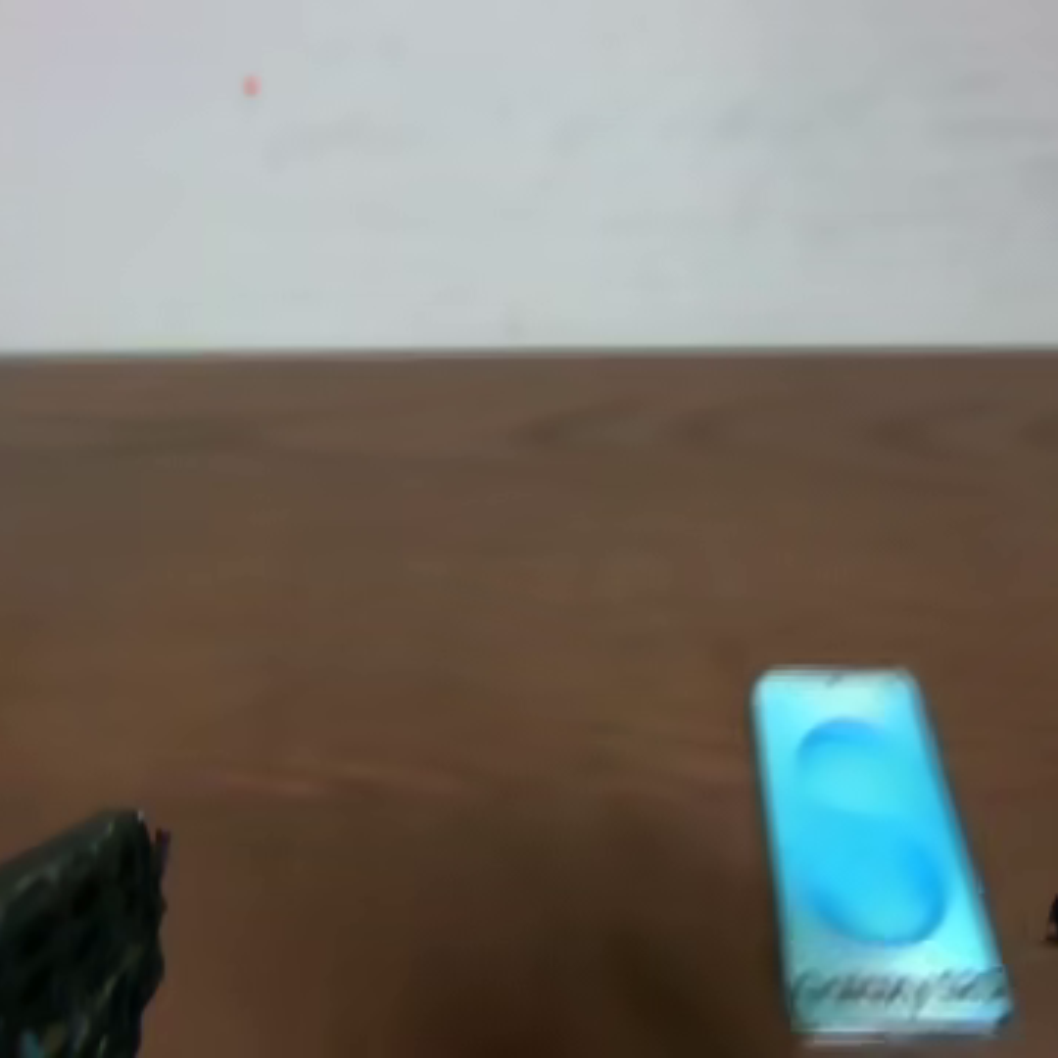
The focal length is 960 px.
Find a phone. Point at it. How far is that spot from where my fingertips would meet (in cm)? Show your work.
Where the fingertips would meet: pixel (600, 869), depth ≈ 9.5 cm
Phone: pixel (886, 936), depth ≈ 31.6 cm
Ahead = object depth - fingertip depth = 31.6 - 9.5 = 22.1 cm
Right of the fingertips ≈ 9.2 cm
Down from the fingertips ≈ 10.1 cm
Distance = √(ahead² + right² + down²) = √(22.1² + 9.2² + 10.1²) = 26.0 cm
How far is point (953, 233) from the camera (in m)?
0.60
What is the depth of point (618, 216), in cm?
58.5
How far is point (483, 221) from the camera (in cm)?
58.6
